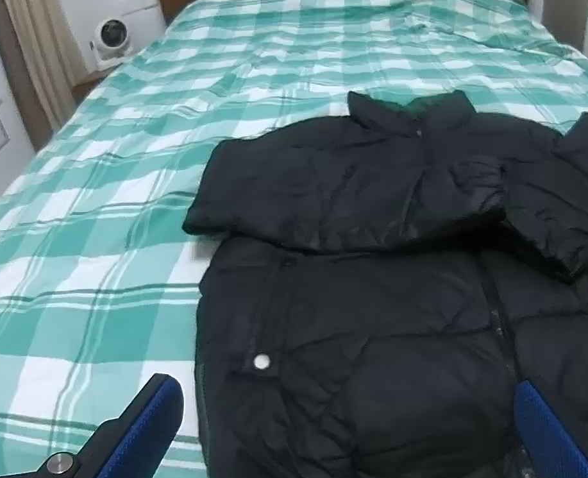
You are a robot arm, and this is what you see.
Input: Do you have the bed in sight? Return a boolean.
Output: true
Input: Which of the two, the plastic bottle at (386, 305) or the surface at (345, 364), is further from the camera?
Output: The camera can't see the plastic bottle from here.
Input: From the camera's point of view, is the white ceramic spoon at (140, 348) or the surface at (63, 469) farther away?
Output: I can't answer that: there isn't a white ceramic spoon in the photo.
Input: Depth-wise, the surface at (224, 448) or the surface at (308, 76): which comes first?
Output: the surface at (224, 448)
